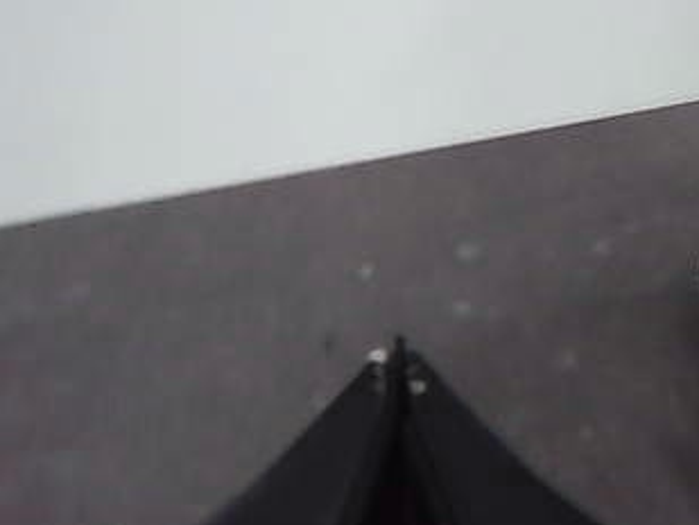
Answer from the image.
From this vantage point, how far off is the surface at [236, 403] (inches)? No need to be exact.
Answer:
approximately 21 in
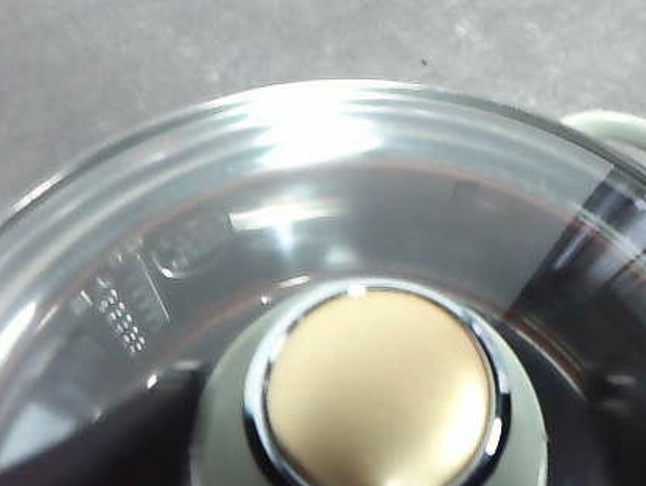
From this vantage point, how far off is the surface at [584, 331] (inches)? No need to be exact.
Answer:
approximately 9 in
